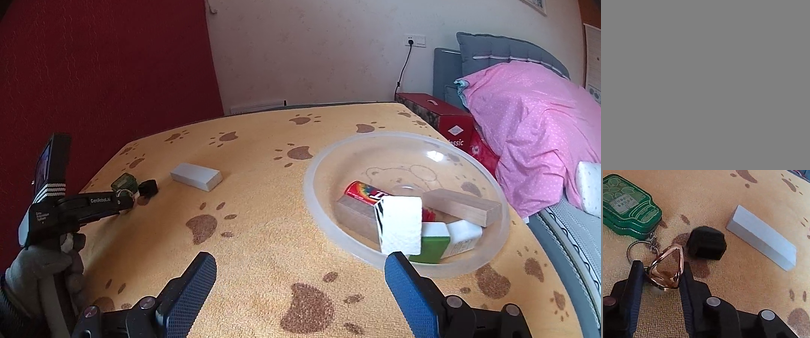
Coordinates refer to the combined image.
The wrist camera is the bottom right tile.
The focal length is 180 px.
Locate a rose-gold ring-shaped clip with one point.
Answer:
(666, 268)

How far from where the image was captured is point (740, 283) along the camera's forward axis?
6.41 inches

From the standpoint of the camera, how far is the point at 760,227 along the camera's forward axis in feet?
0.630

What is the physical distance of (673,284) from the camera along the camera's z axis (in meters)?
0.122

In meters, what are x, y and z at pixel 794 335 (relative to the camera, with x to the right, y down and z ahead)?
(0.041, 0.037, 0.069)

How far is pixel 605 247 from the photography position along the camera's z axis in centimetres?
12.4

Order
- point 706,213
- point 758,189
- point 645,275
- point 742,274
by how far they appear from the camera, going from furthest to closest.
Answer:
1. point 758,189
2. point 706,213
3. point 742,274
4. point 645,275

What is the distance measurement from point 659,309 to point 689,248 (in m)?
0.056

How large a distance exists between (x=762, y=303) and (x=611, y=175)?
0.182 meters

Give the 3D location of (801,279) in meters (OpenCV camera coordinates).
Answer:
(0.118, 0.036, 0.205)

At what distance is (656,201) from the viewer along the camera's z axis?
169mm

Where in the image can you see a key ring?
(638, 250)

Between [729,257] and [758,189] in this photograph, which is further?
[758,189]

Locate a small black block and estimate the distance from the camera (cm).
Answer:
(706, 243), 14.5 cm

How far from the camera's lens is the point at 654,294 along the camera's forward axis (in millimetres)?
124

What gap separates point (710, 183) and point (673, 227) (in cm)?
9.7

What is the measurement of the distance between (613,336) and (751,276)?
5.26 inches

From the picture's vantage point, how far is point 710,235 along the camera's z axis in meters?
0.150

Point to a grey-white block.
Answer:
(762, 237)

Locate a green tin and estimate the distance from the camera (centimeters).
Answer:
[622, 206], 12.6 centimeters

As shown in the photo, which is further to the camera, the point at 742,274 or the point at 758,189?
the point at 758,189

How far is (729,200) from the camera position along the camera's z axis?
0.220 metres
